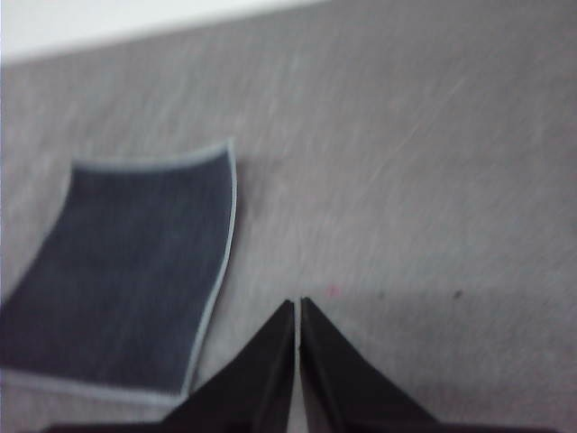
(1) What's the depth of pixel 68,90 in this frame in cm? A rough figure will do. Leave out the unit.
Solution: 65
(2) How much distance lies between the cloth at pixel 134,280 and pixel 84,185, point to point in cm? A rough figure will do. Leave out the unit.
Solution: 17
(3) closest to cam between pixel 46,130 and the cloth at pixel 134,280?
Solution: cloth at pixel 134,280
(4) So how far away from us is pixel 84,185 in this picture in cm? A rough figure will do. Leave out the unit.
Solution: 47
